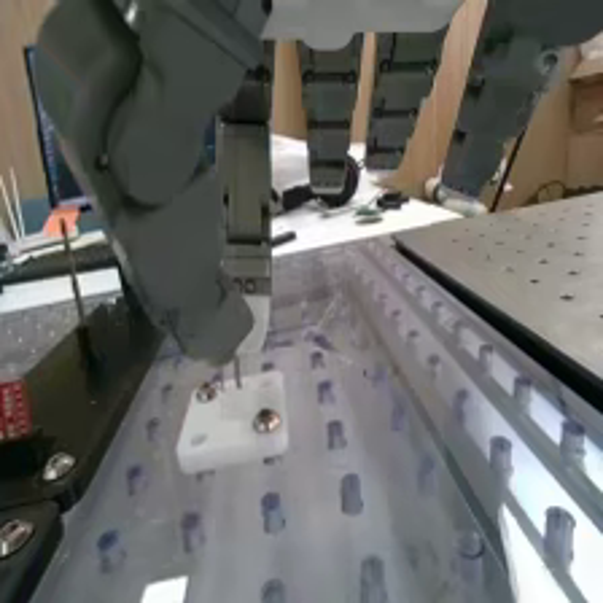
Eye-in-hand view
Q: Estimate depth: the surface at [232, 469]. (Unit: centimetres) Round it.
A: 13 centimetres
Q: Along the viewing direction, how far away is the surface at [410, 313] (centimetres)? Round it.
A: 21 centimetres
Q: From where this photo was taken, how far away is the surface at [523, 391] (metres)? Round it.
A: 0.14 metres
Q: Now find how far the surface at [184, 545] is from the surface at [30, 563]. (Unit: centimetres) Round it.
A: 4 centimetres
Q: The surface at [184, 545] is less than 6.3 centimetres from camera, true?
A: no
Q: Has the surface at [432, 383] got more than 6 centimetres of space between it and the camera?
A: yes
